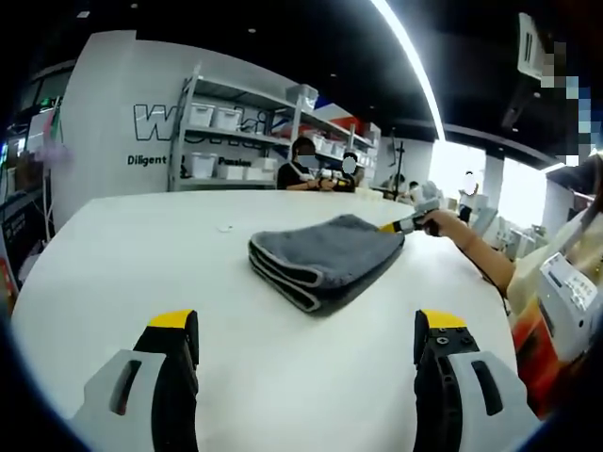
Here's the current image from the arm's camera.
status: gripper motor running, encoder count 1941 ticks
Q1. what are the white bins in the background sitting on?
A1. they're sitting on the metal shelves by the wall.

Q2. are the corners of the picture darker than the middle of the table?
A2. yes, the corners are darker

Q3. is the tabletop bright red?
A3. no, it's white

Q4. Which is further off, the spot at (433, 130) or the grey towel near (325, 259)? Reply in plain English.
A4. Between the spot at (433, 130) and the grey towel near (325, 259), the object deeper in the scene is the spot at (433, 130).

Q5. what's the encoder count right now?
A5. the encoder count is 1941 ticks.

